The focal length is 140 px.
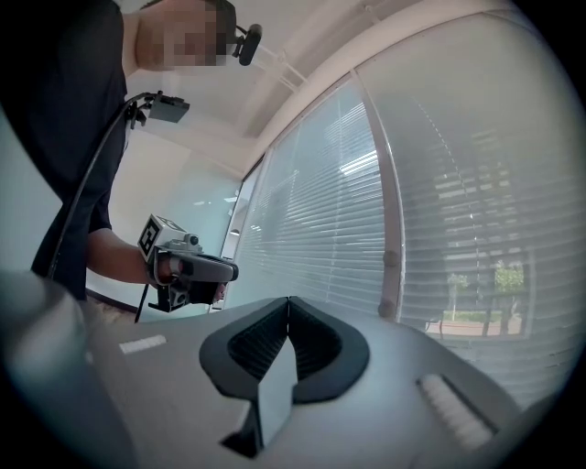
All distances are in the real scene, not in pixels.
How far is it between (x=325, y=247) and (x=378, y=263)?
169 mm

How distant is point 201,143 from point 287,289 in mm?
2271

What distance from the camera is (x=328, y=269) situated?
379 mm

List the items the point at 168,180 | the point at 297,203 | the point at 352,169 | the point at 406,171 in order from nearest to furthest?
the point at 406,171, the point at 352,169, the point at 297,203, the point at 168,180

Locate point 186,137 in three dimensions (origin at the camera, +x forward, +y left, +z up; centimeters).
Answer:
(148.7, 150.0, 131.6)

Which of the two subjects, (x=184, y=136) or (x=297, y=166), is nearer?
(x=297, y=166)

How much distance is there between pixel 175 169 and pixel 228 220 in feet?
3.088

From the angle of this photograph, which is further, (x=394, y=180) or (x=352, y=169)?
(x=352, y=169)

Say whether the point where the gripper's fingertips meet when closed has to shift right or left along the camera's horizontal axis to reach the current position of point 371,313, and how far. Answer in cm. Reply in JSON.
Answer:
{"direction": "right", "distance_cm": 17.4}

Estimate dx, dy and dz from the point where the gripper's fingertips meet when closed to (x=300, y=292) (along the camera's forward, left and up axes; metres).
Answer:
(0.326, -0.039, -0.154)

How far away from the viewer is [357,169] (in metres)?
0.384

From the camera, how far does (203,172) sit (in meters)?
1.527

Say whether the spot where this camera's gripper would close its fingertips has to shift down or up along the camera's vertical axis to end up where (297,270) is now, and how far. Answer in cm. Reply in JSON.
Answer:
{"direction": "down", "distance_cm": 9.3}

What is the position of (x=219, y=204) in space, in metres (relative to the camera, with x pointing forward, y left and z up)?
(1.670, 0.930, 0.324)

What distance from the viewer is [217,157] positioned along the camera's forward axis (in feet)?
5.773

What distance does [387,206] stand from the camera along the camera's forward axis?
0.272 m

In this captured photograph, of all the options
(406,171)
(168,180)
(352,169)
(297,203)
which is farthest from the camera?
(168,180)

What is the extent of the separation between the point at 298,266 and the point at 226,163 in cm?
199.8

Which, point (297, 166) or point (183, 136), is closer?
point (297, 166)

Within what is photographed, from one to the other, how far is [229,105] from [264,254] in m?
2.213

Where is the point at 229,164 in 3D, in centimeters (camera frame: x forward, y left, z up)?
(184.8, 91.2, 96.6)

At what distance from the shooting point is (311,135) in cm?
69.4

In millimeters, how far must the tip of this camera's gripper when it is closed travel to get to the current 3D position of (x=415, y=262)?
244

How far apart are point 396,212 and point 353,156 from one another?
25.8 centimetres

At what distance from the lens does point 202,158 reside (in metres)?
1.512

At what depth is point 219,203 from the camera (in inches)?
65.75

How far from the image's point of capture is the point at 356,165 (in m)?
0.390
